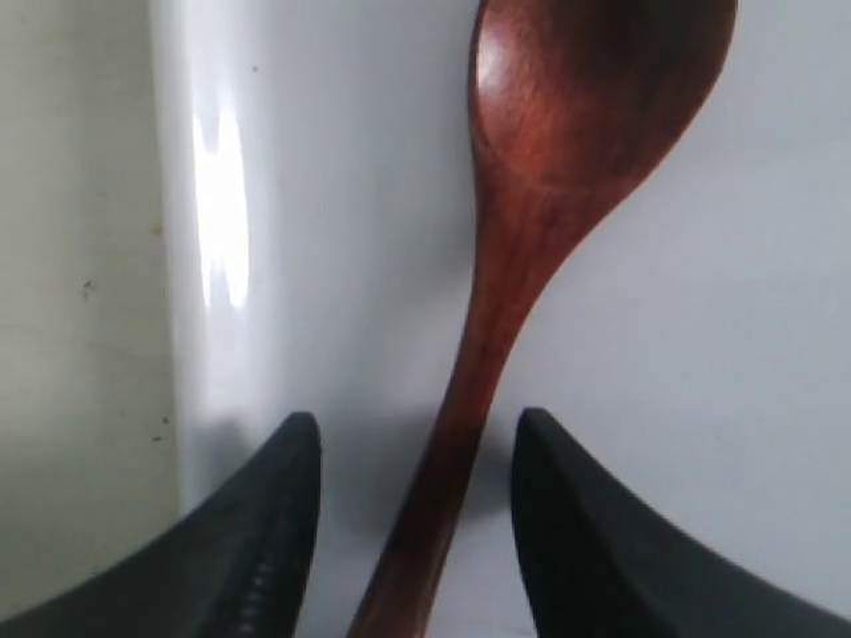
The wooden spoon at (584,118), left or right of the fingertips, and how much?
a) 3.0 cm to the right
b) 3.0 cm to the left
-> a)
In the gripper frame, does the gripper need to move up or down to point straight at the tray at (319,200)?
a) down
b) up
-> b)
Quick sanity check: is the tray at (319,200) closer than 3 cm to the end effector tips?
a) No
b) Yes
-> a)
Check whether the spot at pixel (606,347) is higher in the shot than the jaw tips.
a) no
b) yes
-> b)
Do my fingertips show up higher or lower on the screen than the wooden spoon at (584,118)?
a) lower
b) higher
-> a)
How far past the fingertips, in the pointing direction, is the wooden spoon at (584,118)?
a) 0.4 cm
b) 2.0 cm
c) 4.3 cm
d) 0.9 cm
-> b)
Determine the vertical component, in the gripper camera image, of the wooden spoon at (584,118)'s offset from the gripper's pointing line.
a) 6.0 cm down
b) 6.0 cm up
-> b)
